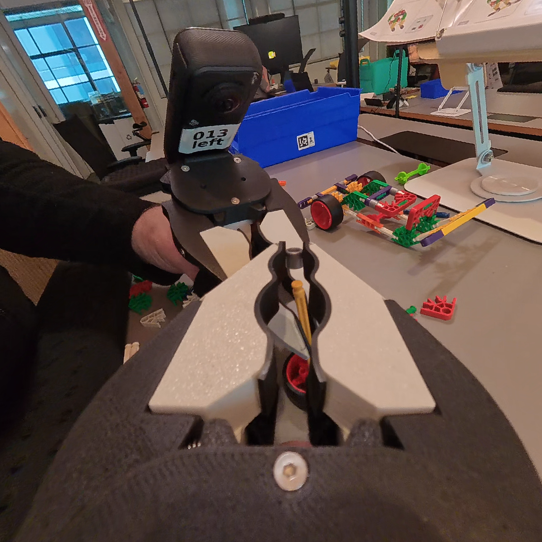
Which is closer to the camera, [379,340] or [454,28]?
[379,340]

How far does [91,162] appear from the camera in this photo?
215.7 cm

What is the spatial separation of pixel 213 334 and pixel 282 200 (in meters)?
0.156

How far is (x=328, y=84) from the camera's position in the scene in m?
4.148

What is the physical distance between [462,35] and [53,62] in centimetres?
689.9

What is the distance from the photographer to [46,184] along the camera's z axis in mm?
308

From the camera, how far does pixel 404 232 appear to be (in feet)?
0.990

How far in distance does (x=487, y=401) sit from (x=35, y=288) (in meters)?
0.926

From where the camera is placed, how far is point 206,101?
162 mm

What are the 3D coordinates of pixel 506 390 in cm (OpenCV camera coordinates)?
(15.1, 7.7, 17.3)

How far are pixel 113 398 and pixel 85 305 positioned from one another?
0.988 ft

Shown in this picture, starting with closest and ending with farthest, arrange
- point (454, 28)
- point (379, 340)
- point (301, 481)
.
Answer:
point (301, 481) < point (379, 340) < point (454, 28)

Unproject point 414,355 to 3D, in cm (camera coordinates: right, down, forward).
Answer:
(3.8, 2.2, 7.3)

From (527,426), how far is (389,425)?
6.60 inches

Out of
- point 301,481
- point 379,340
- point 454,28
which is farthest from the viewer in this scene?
point 454,28

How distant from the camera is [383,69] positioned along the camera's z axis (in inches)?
109.14

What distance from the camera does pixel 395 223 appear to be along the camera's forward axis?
13.91 inches

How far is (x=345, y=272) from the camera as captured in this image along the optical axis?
10.6 centimetres

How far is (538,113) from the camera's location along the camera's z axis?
1486 mm

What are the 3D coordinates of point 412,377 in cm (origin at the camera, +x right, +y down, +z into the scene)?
(3.5, 2.6, 6.7)

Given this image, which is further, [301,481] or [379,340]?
[379,340]

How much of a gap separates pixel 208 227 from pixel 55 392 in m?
0.178
